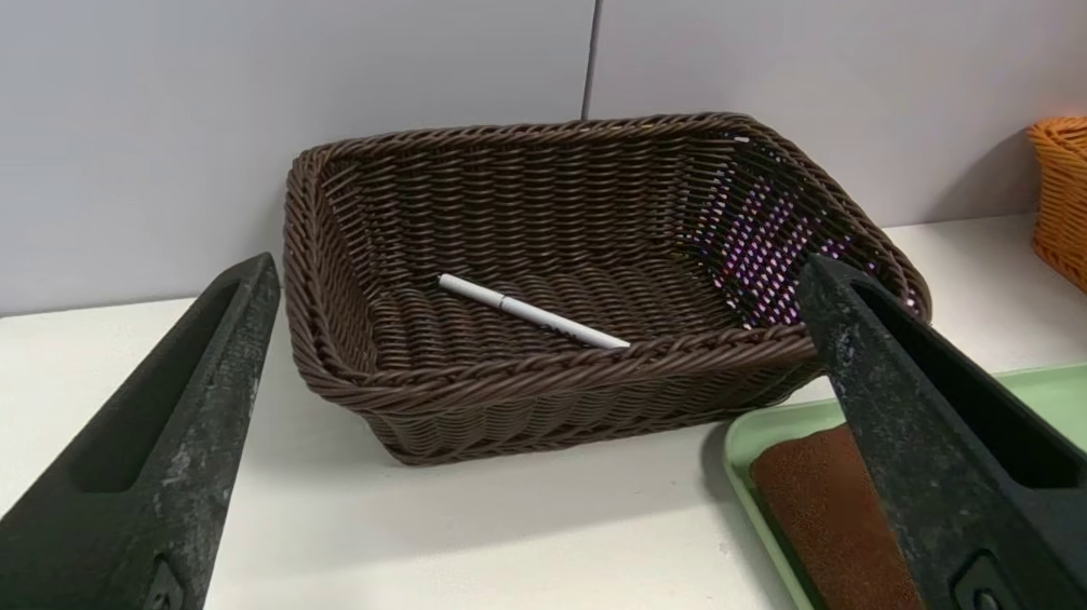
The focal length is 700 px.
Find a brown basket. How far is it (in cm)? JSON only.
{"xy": [589, 384], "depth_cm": 29.0}
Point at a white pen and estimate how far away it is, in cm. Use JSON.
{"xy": [529, 312], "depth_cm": 42.9}
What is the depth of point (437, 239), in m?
0.447
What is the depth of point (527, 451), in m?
0.371
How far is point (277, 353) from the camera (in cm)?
42.6
